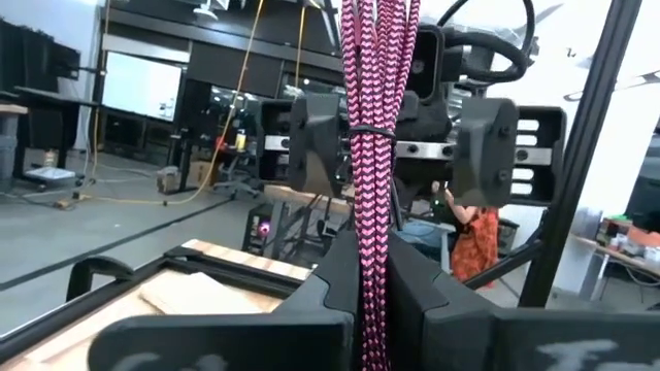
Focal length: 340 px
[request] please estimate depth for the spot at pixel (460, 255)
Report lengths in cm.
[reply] Looks like 222.2 cm.
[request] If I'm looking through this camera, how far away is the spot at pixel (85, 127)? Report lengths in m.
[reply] Close to 4.630 m.
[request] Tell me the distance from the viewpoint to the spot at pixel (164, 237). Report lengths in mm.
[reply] Somewhere near 3041 mm.
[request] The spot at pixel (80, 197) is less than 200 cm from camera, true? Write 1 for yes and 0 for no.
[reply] 0
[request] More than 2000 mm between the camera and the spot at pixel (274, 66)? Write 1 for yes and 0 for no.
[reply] 1
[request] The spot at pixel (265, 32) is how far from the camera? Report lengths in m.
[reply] About 4.731 m from the camera.
